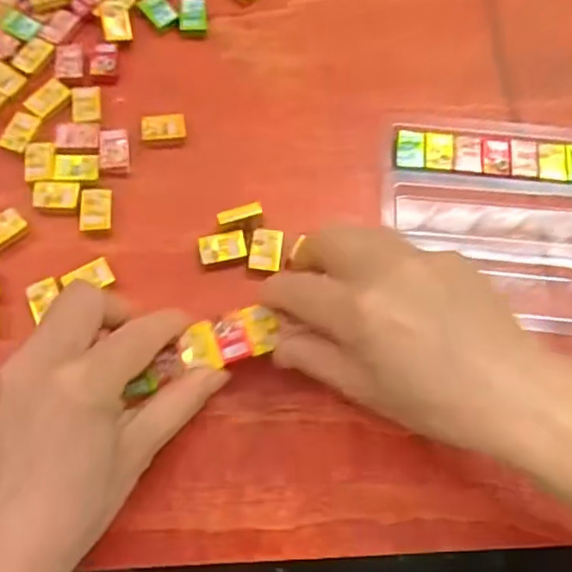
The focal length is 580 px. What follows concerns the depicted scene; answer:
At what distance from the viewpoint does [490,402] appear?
0.215 m

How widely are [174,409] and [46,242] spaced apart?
0.137m

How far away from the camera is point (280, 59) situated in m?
0.376

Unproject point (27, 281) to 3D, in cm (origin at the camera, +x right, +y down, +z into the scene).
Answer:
(-14.2, -0.3, 31.8)

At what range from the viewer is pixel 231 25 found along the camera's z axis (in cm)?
38.3

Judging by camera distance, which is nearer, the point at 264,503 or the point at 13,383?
the point at 13,383

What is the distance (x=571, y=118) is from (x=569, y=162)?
0.039 m

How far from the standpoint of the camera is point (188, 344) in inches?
11.25

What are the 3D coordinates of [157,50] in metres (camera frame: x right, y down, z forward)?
(-0.083, -0.151, 0.373)

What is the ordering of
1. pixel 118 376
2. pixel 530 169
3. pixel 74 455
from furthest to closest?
pixel 530 169 > pixel 118 376 > pixel 74 455

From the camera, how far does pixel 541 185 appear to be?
1.137 feet

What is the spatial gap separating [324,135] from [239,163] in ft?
0.179

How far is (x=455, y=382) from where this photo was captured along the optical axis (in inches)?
8.57

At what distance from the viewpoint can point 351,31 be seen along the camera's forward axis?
377 millimetres

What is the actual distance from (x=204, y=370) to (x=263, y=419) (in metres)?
0.050

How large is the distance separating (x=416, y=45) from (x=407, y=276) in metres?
0.215

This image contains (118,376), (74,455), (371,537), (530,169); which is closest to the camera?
(74,455)

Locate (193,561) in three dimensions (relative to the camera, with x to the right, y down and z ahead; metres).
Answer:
(-0.045, 0.134, 0.279)

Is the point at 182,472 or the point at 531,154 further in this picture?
the point at 531,154

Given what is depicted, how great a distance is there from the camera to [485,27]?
15.24 inches

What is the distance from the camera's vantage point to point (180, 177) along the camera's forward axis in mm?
346

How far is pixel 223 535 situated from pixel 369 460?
82mm

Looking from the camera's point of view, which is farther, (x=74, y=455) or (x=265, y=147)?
(x=265, y=147)
